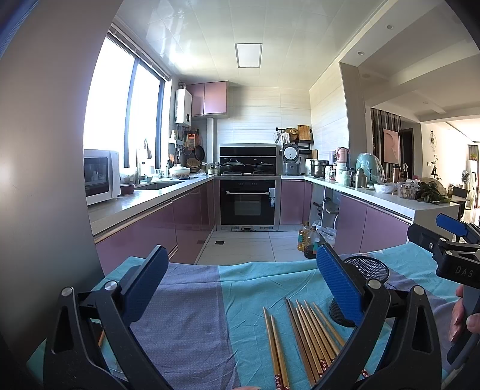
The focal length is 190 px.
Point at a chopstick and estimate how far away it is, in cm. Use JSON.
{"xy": [275, 333], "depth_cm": 22.0}
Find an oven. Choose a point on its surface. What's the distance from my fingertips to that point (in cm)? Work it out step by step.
Where the fingertips would meet: at (241, 242), depth ≈ 13.1 cm
Oven: at (249, 205), depth ≈ 256.7 cm
Ahead = object depth - fingertip depth = 256.7 - 13.1 = 243.6 cm
Right of the fingertips ≈ 9.8 cm
Down from the fingertips ≈ 11.1 cm
Distance = √(ahead² + right² + down²) = √(243.6² + 9.8² + 11.1²) = 244.0 cm
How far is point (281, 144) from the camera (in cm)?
288.6
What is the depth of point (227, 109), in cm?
264.2
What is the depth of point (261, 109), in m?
2.874
